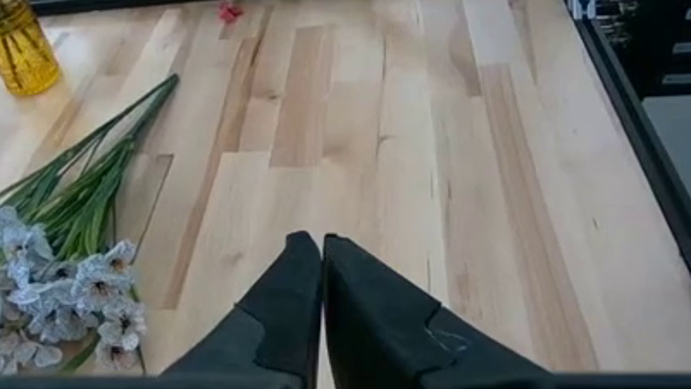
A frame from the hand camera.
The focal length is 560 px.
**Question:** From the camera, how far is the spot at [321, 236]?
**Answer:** 404 millimeters

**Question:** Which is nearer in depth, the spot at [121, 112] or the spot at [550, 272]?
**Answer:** The spot at [550, 272]

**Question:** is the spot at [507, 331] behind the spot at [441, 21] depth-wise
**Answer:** No

